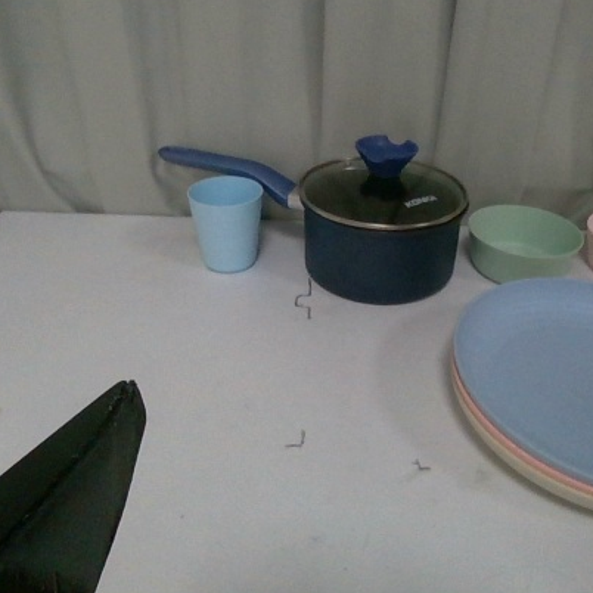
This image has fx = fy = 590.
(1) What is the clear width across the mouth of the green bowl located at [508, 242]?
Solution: 0.112 metres
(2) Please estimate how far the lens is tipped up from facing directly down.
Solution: 56°
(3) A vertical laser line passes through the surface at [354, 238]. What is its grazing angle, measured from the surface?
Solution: 6°
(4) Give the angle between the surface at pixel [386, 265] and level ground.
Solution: 85°
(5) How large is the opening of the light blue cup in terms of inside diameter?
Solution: 0.071 metres
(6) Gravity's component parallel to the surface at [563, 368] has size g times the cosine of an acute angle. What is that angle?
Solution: 85°
